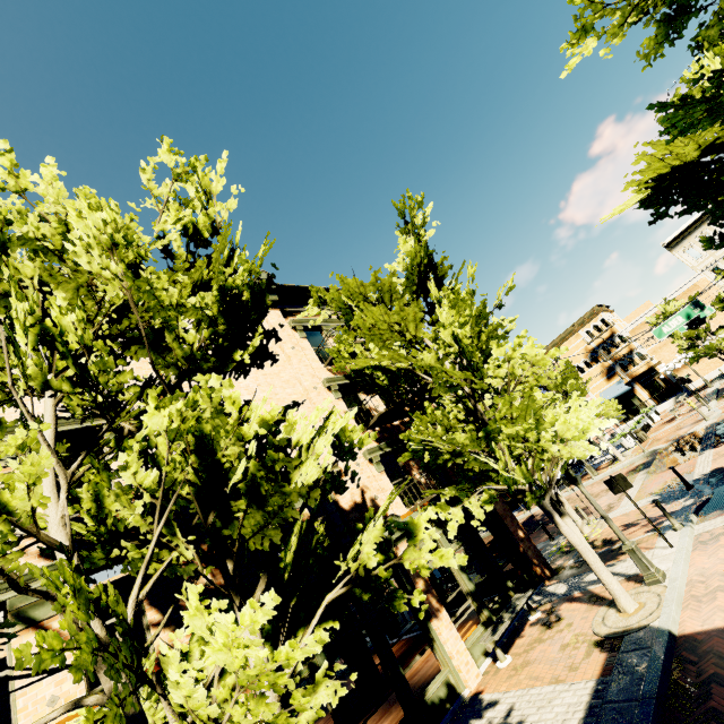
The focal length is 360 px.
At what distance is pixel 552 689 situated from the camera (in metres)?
6.93

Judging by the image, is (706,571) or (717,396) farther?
(717,396)

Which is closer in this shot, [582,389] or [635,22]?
[635,22]

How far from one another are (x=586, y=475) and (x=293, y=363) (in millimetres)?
25990

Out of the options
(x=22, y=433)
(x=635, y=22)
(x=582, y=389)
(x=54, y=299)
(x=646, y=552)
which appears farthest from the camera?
(x=582, y=389)

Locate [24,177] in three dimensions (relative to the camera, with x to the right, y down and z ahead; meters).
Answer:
(-5.06, -2.77, 5.43)

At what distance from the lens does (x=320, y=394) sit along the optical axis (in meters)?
12.5

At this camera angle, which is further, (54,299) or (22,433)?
(54,299)

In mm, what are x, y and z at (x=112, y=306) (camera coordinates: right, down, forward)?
(-3591, -806, 5211)

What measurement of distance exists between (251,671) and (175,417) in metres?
2.27

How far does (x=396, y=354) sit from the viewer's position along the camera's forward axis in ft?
30.7

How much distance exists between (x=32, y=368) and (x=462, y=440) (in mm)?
7613

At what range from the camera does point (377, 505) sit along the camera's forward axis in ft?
35.3

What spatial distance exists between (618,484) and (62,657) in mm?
11901

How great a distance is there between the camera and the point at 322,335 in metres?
15.4

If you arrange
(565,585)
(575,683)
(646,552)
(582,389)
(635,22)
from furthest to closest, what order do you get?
(582,389) > (565,585) > (646,552) > (635,22) > (575,683)

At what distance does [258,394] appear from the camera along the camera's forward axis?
11500 millimetres

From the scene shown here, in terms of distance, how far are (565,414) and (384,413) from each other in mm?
5817

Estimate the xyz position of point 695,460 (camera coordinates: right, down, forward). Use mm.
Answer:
(14114, 4193, 15336)

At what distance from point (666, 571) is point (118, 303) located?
1241 cm

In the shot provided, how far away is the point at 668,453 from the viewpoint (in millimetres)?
19453

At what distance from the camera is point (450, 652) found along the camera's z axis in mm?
8977

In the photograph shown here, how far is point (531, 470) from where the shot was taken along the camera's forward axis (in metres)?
8.31
